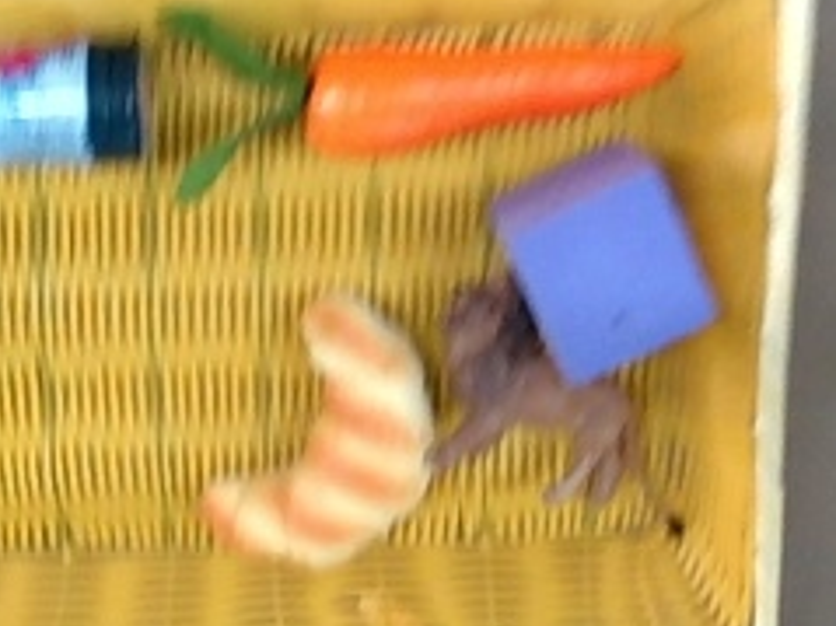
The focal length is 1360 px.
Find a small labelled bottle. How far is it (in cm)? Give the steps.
Position in the image: (5, 103)
Endpoints: (31, 48), (34, 163)
Span in pixels = √((34 - 31)² + (163 - 48)²) = 115 px
Actual span ≈ 4.2 cm
Distance = focal length · actual span / span in pixels = 1360 · 4.2 / 115 = 49.7 cm
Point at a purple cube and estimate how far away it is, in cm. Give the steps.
Position in the image: (603, 257)
Endpoints: (564, 168), (646, 353)
Span in pixels = √((646 - 564)² + (353 - 168)²) = 202 px
Actual span ≈ 7.5 cm
Distance = focal length · actual span / span in pixels = 1360 · 7.5 / 202 = 50.5 cm
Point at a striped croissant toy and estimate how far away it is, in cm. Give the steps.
Position in the image: (316, 512)
Endpoints: (279, 557), (401, 337)
Span in pixels = √((401 - 279)² + (557 - 337)²) = 252 px
Actual span ≈ 10.4 cm
Distance = focal length · actual span / span in pixels = 1360 · 10.4 / 252 = 56.1 cm
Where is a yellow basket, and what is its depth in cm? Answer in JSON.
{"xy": [5, 372], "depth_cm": 55.8}
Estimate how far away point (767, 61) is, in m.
0.469
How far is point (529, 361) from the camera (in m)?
0.527
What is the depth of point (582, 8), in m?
0.505
